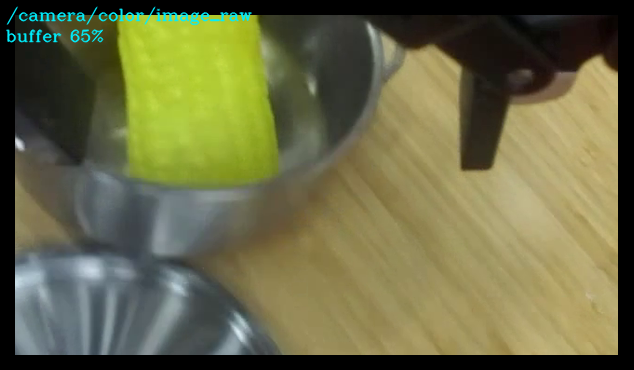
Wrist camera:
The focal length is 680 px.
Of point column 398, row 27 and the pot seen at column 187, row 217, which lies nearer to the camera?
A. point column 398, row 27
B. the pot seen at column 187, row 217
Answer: A.
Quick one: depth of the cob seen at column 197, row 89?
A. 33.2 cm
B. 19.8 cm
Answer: B.
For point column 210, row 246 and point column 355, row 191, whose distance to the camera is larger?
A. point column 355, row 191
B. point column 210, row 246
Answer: A.
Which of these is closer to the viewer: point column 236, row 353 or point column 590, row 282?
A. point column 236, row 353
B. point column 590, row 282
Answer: A.
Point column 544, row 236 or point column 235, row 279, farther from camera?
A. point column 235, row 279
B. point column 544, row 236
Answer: B.
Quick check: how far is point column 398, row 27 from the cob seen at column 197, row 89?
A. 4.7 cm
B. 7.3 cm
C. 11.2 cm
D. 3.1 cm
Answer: C.
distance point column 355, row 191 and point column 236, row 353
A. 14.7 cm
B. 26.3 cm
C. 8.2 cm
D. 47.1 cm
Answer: C.
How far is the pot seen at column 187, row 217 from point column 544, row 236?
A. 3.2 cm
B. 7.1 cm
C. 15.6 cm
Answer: C.
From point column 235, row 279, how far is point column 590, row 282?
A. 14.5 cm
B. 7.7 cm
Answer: A.
